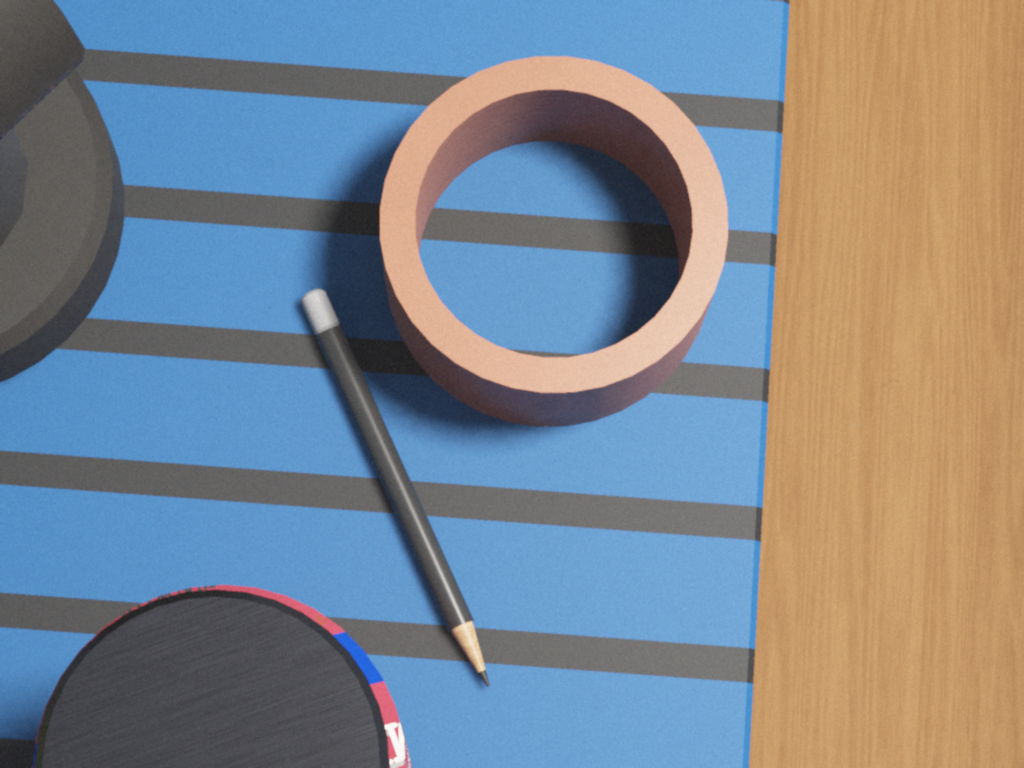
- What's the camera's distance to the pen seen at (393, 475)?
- 75.2 centimeters
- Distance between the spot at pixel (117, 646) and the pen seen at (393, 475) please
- 15.6 centimeters
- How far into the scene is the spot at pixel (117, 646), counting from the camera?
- 61.1 centimeters
